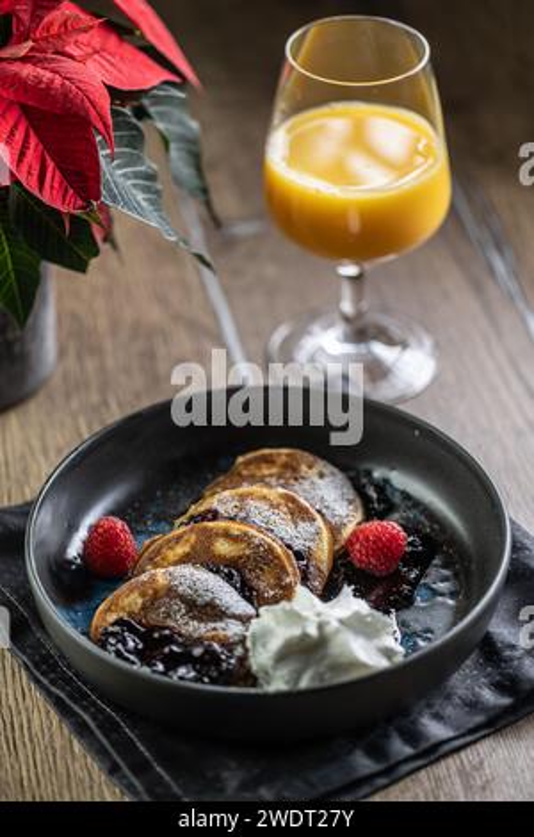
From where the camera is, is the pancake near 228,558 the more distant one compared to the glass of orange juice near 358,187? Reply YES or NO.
NO
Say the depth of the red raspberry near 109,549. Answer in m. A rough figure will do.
~0.95 m
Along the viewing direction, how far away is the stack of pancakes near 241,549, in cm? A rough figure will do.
~91 cm
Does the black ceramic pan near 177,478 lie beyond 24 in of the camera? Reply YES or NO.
YES
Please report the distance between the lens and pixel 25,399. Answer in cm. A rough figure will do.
~109 cm
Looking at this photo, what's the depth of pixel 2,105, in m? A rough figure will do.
~0.92 m
